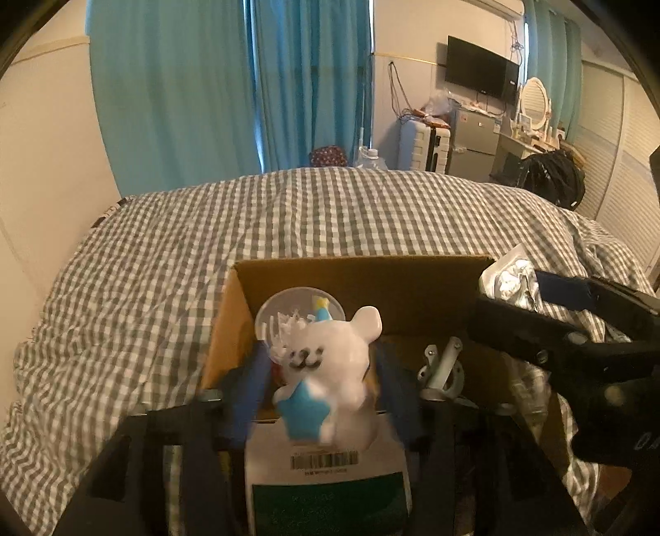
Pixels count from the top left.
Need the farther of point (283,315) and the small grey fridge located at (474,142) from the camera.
The small grey fridge located at (474,142).
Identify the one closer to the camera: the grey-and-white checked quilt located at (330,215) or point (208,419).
Point (208,419).
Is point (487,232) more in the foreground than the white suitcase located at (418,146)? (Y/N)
Y.
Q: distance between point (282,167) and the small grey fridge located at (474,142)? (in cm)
Around 156.9 centimetres.
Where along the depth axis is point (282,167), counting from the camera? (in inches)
Around 79.7 inches.
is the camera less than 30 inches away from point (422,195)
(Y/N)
Y.
